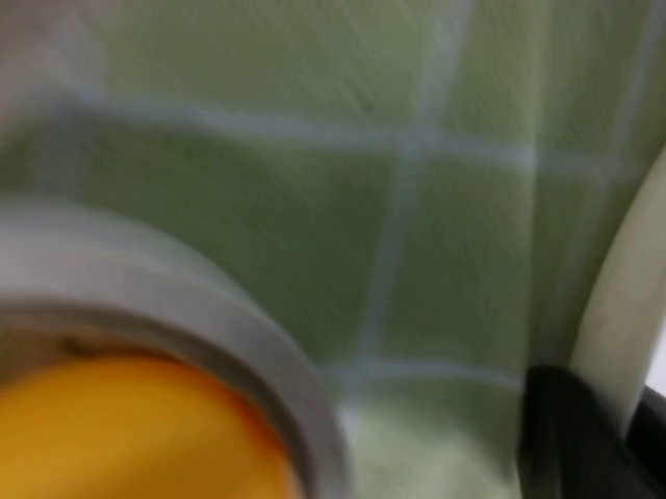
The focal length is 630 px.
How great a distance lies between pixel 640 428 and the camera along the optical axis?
90 mm

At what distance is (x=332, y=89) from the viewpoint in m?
0.09

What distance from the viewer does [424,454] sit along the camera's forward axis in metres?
0.11

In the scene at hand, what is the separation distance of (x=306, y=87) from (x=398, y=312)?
1.53 inches

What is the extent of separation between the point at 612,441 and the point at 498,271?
0.03 meters

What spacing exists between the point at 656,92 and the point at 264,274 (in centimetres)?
7.0

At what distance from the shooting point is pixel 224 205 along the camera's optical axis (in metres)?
0.09

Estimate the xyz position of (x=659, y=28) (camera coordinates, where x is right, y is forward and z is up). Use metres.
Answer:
(0.052, 0.100, 0.037)

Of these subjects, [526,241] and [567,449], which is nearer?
[567,449]

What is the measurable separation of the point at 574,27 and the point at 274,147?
0.05m

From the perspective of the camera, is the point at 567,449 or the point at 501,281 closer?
the point at 567,449

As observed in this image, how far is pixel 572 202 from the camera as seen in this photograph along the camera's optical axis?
0.345 ft

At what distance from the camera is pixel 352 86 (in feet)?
0.29

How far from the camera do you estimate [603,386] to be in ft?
0.33

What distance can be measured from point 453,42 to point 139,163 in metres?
0.05

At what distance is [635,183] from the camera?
106 mm

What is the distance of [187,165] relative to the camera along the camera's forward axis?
8.5 centimetres

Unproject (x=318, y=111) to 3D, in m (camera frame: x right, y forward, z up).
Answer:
(-0.002, 0.089, 0.021)

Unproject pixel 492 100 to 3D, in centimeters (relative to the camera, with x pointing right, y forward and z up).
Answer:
(2.5, 9.7, 2.4)

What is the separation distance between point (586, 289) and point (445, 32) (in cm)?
5.1
